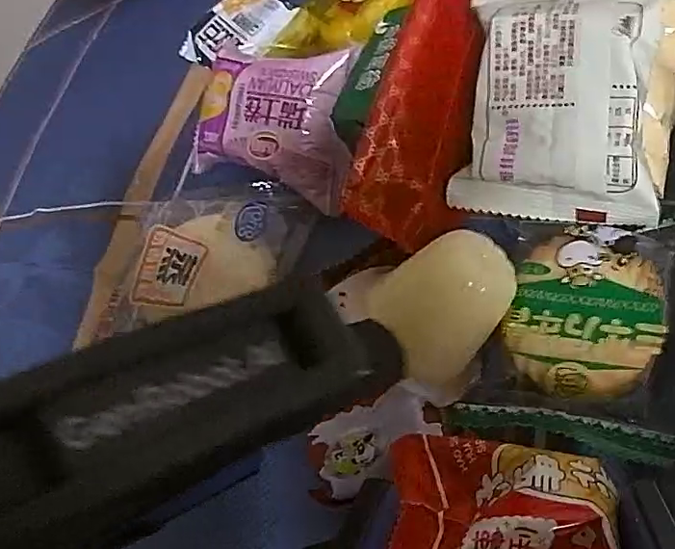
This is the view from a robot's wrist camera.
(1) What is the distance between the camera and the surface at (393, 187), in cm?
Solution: 17
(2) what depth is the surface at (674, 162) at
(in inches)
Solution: 7
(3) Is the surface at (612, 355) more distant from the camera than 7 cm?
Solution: Yes.
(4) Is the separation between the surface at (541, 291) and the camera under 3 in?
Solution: No.
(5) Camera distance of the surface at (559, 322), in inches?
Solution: 6
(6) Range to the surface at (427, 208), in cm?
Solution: 18
